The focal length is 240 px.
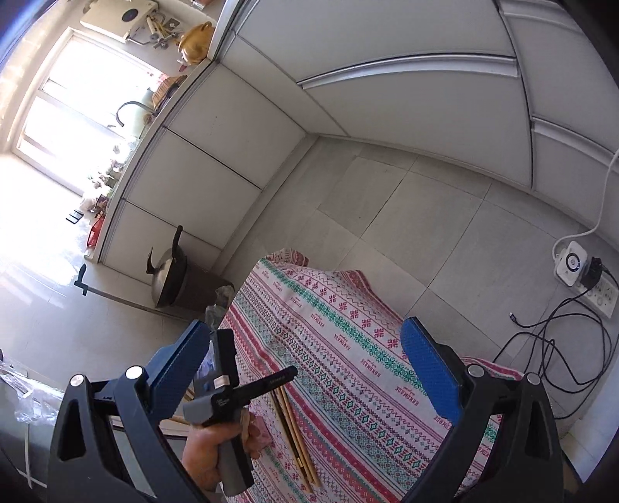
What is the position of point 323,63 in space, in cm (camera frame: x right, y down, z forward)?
(4.8, -52.1, 48.9)

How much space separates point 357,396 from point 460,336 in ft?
1.02

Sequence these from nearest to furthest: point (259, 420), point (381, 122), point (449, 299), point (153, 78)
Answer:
point (259, 420)
point (449, 299)
point (381, 122)
point (153, 78)

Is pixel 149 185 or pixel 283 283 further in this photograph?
pixel 149 185

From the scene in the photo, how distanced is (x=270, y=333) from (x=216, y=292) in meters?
0.67

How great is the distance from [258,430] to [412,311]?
1.517ft

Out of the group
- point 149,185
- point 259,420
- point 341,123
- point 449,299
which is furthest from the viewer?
point 149,185

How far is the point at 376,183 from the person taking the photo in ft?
2.68

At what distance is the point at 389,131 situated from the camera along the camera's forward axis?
648 mm

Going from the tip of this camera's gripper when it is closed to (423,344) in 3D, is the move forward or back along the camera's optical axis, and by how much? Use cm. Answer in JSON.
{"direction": "back", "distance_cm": 4.2}

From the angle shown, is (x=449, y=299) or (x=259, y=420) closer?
(x=259, y=420)

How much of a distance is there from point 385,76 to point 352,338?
554mm

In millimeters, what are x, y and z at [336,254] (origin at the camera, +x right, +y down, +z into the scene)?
(105, -5, 822)

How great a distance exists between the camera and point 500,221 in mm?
455

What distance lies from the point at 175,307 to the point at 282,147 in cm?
100.0

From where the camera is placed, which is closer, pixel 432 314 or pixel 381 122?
pixel 432 314

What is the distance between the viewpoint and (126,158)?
1.22 meters

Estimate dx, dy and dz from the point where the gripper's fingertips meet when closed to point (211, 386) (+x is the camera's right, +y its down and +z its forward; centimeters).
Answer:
(-11.5, 12.1, 11.1)

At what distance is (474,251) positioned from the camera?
0.49 metres

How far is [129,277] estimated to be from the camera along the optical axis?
107.8 cm

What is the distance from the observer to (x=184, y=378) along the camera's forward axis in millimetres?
79

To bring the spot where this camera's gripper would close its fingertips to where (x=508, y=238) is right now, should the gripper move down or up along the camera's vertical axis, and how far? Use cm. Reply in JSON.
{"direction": "up", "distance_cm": 7.9}

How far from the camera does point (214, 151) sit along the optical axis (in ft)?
3.35

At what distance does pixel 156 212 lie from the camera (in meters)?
1.02

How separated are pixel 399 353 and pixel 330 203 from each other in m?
0.75

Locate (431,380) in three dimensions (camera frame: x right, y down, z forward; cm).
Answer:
(5.0, 5.0, 7.6)

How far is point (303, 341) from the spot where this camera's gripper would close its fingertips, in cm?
32.0
